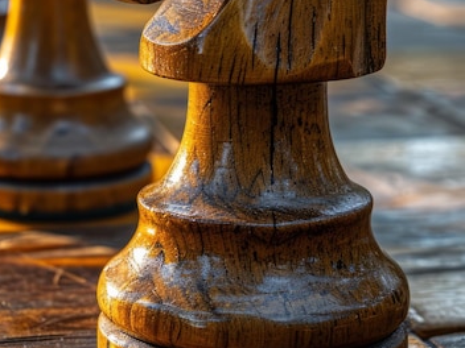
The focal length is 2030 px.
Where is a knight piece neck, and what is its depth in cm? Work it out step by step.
Position in the image: (256, 152)
Opposite edges: (180, 149), (336, 154)
Size in pixels = sqrt((336 - 180)^2 + (154 - 149)^2) = 156 px
Physical size ≈ 1.5 cm
Distance = focal length * physical size / size in pixels = 2030 * 1.5 / 156 = 19.5 cm
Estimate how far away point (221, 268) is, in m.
0.191
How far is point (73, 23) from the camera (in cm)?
26.7
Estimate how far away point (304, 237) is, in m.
0.191
